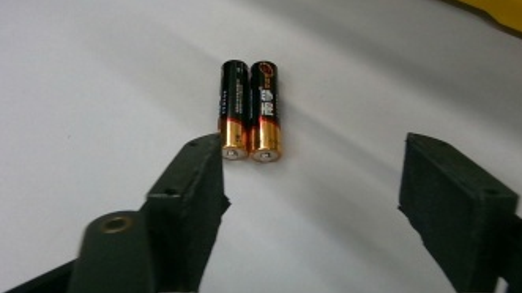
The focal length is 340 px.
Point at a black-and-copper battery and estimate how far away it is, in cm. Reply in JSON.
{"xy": [264, 109], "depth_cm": 15.5}
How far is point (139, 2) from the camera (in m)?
0.216
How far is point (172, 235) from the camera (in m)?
0.068
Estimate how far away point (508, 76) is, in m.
0.163
